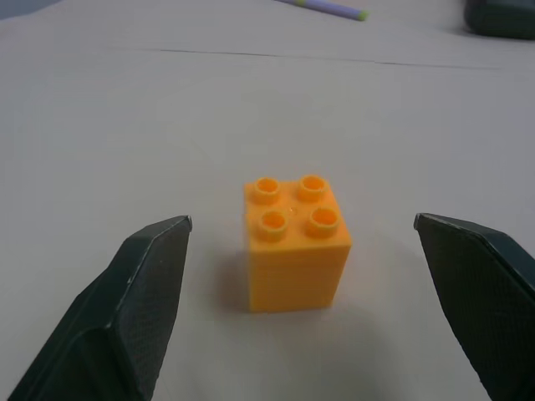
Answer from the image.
How wide should I open the fingers to get around the yellow-orange cube near x=293, y=242? Tell me briefly.
Around 3.1 cm, I'd say.
Can you estimate how long the yellow-orange cube near x=293, y=242 is? Tell me briefly.
Looks like 4.7 cm.
distance from camera to the yellow-orange cube near x=293, y=242? Answer in a sentence.
It's 9.8 cm away.
